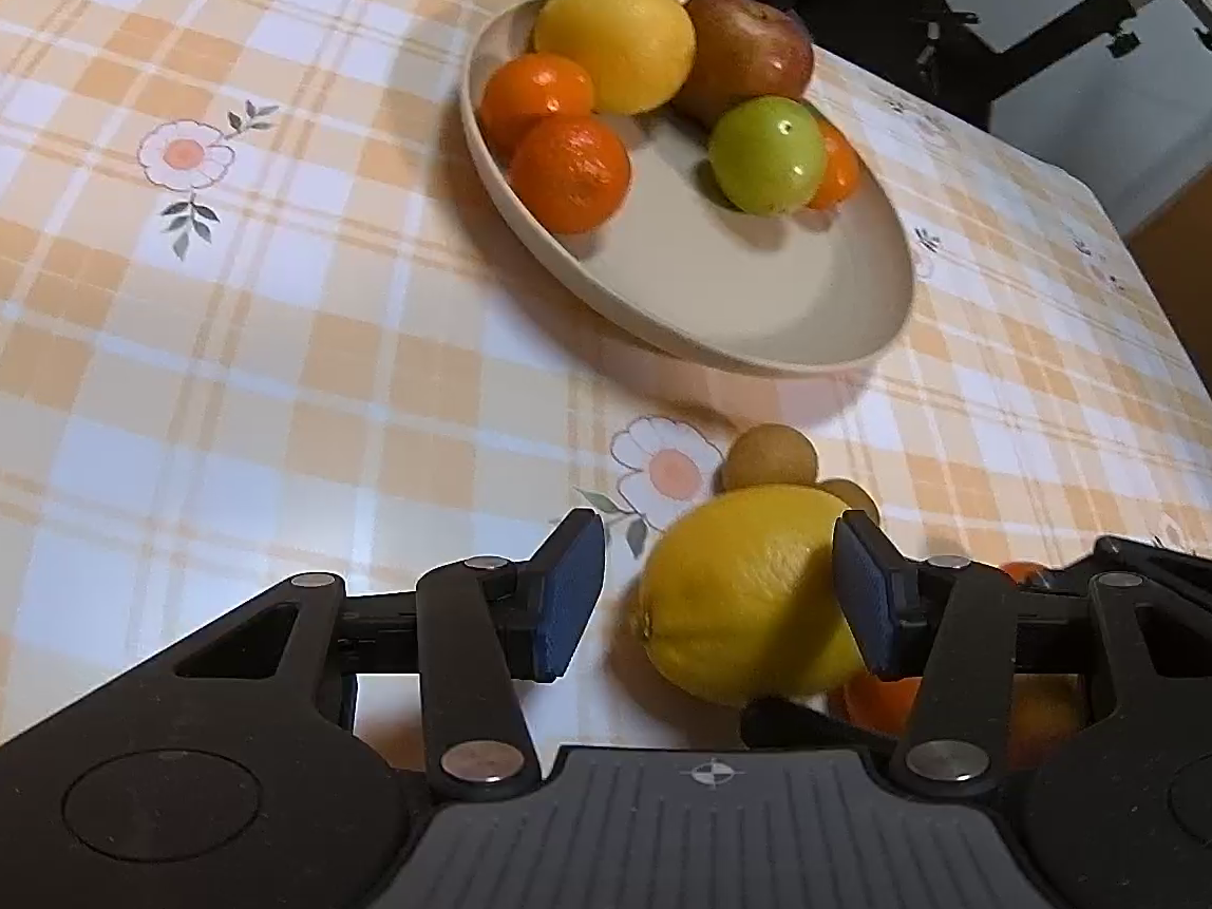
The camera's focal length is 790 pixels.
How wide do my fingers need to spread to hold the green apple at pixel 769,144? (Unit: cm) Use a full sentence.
The green apple at pixel 769,144 is roughly 4.4 cm across.
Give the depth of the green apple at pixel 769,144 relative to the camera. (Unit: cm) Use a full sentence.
In this image, the depth of the green apple at pixel 769,144 is roughly 29.2 cm.
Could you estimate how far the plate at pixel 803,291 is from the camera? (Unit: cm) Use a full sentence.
The estimated depth of the plate at pixel 803,291 from the camera is 31.4 cm.
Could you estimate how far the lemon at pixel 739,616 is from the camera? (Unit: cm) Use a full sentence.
Measured from the camera, the lemon at pixel 739,616 is 15.1 cm away.
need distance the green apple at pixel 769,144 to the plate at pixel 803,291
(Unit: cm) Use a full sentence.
The 3D distance between the green apple at pixel 769,144 and the plate at pixel 803,291 comes to 6.1 cm.
